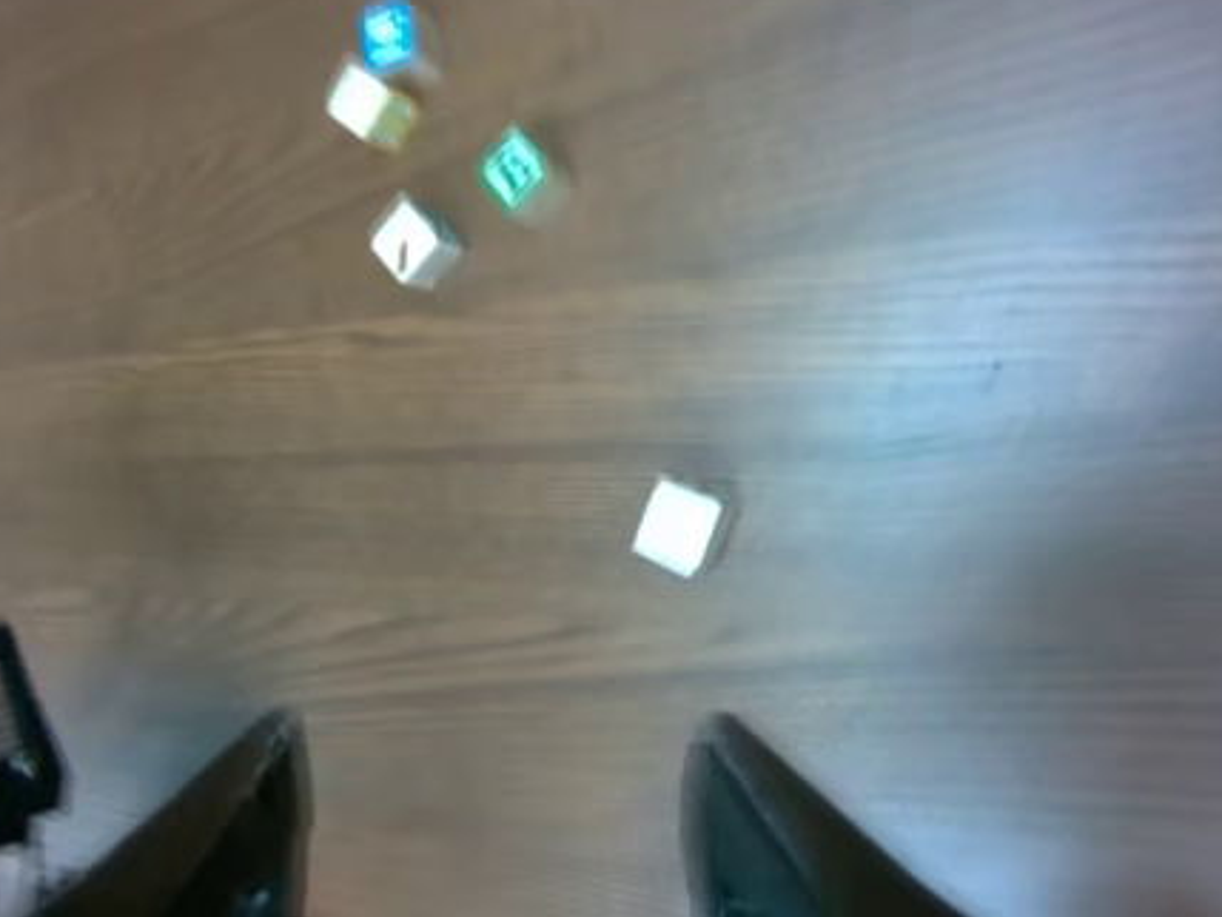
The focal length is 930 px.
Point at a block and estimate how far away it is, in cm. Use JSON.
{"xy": [417, 243], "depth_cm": 46.9}
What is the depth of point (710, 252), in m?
0.425
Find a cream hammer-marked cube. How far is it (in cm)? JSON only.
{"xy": [687, 516], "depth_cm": 39.6}
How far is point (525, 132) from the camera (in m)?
0.473
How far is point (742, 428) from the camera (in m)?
0.417
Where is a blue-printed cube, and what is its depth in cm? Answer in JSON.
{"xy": [397, 27], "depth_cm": 47.3}
